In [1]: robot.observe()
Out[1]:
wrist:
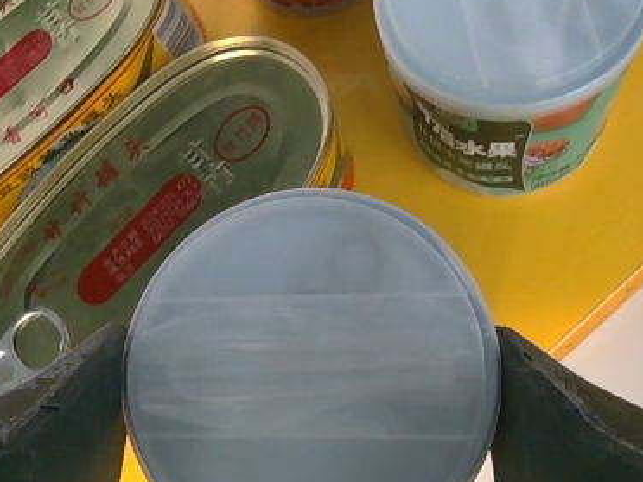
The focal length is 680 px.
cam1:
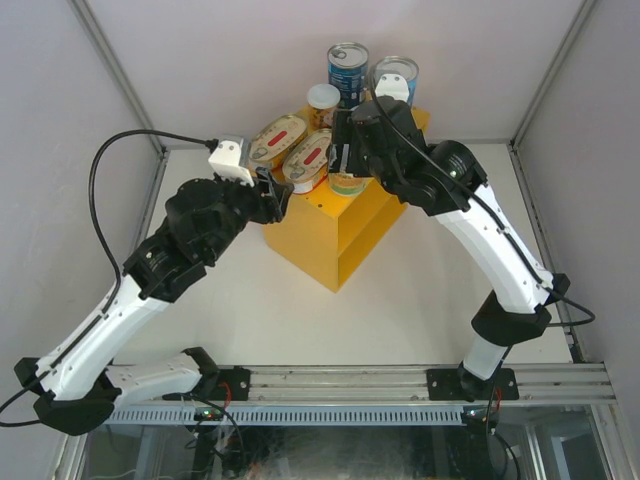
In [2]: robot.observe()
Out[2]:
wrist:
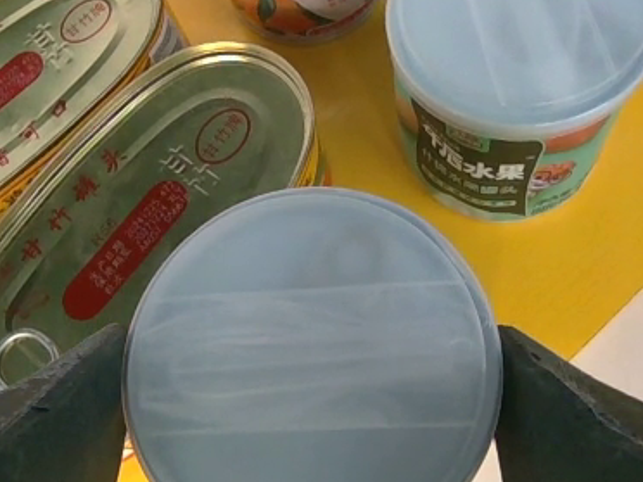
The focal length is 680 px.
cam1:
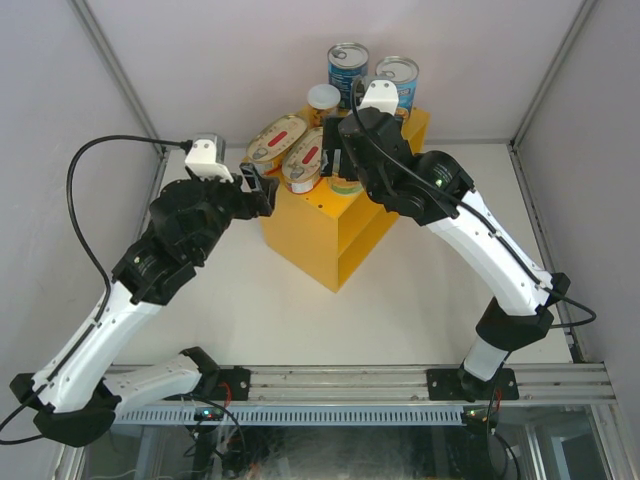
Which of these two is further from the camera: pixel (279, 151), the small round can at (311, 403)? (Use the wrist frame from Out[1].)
pixel (279, 151)
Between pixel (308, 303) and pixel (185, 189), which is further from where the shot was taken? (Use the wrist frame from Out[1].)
pixel (185, 189)
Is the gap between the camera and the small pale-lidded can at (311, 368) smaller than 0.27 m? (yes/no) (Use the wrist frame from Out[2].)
Yes.
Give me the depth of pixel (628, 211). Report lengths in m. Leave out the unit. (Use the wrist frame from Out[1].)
0.211
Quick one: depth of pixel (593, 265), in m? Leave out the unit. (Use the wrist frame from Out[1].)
0.209
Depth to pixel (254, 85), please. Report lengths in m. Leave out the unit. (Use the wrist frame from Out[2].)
0.207
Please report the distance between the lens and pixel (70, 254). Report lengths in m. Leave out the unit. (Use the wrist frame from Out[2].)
0.200
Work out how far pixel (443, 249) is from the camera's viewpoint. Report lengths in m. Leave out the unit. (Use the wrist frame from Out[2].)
0.132
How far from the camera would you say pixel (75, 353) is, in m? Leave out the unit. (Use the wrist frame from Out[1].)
0.122
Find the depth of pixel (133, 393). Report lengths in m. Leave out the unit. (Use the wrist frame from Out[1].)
0.131
